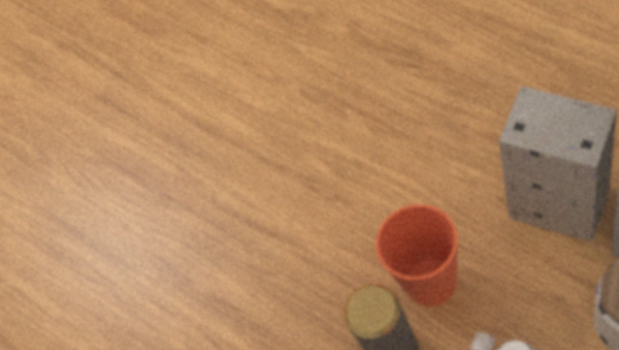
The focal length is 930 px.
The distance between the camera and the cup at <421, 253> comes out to 98.1 cm.
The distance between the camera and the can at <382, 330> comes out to 83.1 cm.
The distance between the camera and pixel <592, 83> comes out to 105.1 cm.
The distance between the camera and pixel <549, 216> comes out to 94.8 cm.
